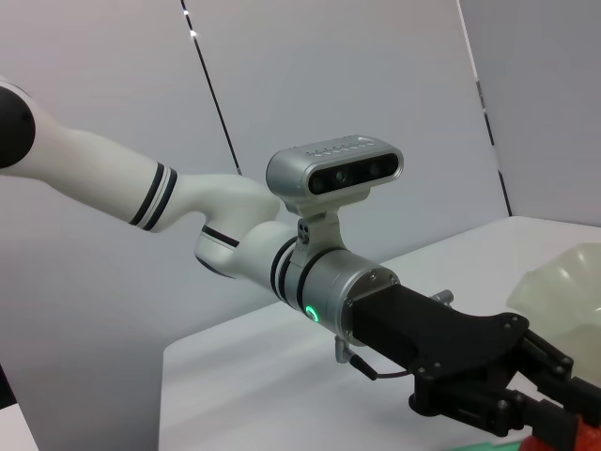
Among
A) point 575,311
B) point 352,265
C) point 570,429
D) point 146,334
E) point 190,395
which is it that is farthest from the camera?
point 146,334

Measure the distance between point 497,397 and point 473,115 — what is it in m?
0.70

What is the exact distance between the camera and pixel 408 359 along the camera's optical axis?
0.34 m

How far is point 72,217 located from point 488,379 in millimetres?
650

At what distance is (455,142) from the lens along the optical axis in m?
0.92

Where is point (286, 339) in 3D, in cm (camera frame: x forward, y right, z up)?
(70.2, -2.5, -13.9)

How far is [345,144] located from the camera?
15.38 inches

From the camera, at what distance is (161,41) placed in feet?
2.68

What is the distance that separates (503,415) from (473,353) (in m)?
0.04

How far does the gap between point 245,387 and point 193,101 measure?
0.44 m

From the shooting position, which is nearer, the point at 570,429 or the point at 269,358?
the point at 570,429

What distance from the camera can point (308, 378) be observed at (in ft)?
1.90

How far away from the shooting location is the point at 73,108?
800 millimetres

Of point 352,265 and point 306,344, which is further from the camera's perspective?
point 306,344

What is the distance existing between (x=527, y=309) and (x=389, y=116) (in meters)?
0.48

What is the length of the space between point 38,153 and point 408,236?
2.064 ft

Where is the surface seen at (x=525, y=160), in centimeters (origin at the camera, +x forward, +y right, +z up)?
(86.2, 32.9, 10.0)

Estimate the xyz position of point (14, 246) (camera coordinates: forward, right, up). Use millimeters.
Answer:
(780, -397, -27)

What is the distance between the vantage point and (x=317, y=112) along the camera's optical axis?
87.4 cm

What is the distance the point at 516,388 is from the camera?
0.45 m

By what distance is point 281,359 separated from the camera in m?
0.65

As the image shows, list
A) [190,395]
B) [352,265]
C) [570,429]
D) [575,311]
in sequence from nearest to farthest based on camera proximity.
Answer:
[570,429]
[352,265]
[575,311]
[190,395]
